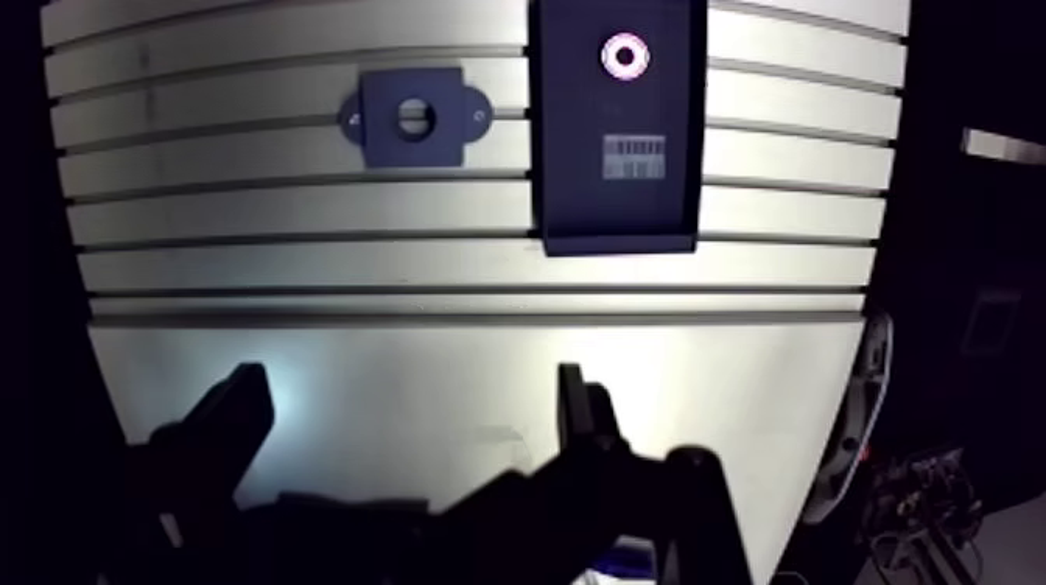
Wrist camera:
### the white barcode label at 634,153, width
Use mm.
34 mm wide.

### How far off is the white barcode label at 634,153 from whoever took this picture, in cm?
Maybe 45.8 cm.

